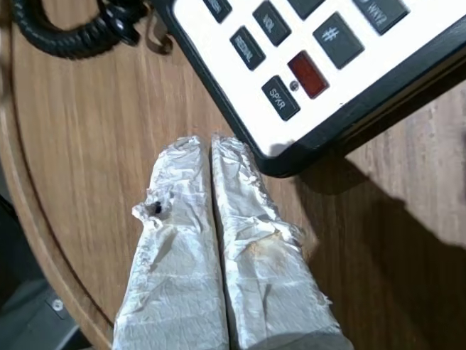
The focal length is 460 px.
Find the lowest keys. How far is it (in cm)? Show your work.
Pixel: (307, 72)
Endpoints: (294, 56), (320, 93)
Apparent size = √((320 - 294)² + (93 - 56)²) = 45 px
Actual size ≈ 1.5 cm
Depth = focal length × actual size / apparent size = 460 × 1.5 / 45 = 15.3 cm
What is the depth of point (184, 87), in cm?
22.1
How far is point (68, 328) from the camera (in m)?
0.444
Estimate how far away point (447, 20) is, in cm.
11.9
